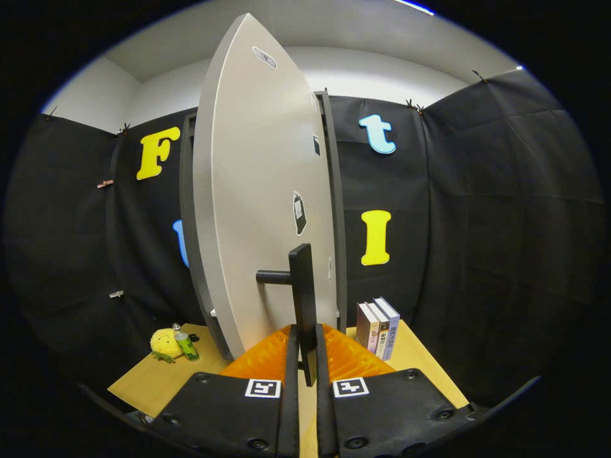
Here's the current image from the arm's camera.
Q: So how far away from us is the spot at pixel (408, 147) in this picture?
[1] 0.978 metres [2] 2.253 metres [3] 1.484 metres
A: 1
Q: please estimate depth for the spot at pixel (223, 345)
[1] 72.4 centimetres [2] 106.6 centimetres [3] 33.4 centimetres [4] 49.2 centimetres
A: 4
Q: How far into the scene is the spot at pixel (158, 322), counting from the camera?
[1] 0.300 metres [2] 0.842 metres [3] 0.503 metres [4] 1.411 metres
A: 2
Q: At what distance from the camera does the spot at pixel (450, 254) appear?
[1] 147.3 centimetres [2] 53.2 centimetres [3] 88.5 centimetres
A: 3
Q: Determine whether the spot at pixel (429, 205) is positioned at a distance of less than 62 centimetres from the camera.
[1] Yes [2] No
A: 2
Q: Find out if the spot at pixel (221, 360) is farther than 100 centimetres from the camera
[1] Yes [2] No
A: 2
